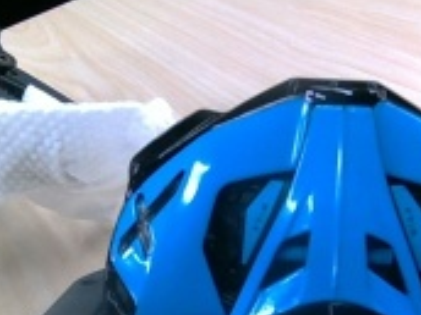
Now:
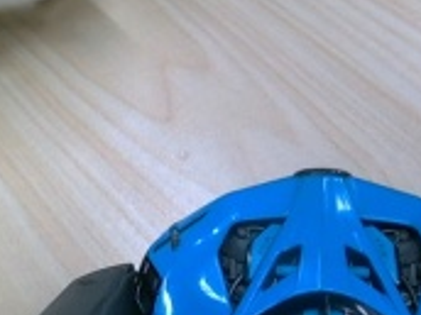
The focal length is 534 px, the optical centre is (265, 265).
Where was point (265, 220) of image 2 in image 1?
moved
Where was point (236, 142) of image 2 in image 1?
hidden
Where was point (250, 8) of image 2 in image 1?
hidden
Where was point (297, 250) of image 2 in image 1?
moved
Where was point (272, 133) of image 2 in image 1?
hidden
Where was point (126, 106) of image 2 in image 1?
hidden
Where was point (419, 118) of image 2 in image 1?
hidden
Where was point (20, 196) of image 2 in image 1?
hidden
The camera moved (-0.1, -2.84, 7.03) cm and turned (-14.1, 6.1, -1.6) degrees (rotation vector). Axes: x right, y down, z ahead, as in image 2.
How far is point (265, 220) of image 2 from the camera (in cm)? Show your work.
Match in image 1: it moved, so can't triangulate
Depth by eye ≈ 9.0 cm
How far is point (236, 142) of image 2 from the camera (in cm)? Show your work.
Match in image 1: hidden, so can't triangulate
Depth by eye ≈ 15.1 cm
